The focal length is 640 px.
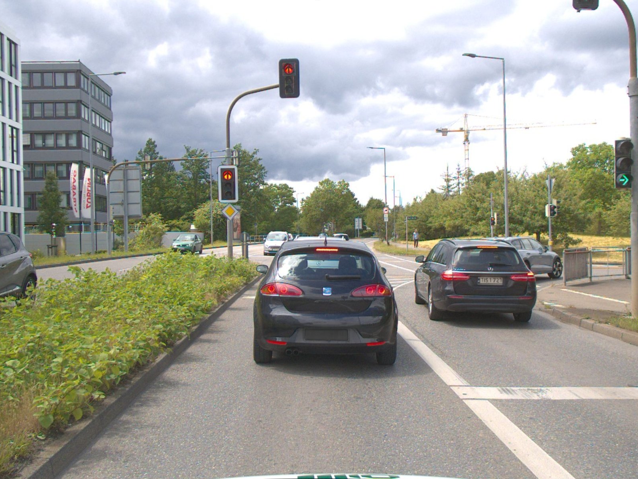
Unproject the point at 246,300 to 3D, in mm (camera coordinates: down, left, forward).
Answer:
(1359, 1700, 15112)

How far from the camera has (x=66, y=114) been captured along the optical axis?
7441cm

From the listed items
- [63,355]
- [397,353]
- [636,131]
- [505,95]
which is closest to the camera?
[63,355]

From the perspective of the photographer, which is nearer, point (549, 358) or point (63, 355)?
point (63, 355)

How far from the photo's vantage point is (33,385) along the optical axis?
4.95 meters

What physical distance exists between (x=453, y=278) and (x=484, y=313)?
0.97 metres

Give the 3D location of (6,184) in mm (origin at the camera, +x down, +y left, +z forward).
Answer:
(-4374, 25980, 53301)

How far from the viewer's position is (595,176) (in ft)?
211

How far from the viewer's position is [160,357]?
6.82 metres

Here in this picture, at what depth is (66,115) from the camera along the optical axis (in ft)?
243

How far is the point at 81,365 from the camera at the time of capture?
216 inches

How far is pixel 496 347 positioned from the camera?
901cm

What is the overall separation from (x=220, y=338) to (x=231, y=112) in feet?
42.0

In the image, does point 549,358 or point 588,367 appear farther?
point 549,358

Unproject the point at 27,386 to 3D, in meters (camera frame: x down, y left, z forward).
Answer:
(1.07, 2.23, 4.92)

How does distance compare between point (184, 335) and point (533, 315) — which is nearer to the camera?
point (184, 335)

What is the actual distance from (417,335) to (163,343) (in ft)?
15.0

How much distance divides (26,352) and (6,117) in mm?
54238

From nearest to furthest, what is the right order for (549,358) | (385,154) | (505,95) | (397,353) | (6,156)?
1. (397,353)
2. (549,358)
3. (505,95)
4. (6,156)
5. (385,154)

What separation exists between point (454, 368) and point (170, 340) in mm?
3459

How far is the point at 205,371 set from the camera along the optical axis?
7.20 meters

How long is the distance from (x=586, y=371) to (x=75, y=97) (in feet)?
248

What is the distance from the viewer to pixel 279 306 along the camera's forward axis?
744cm
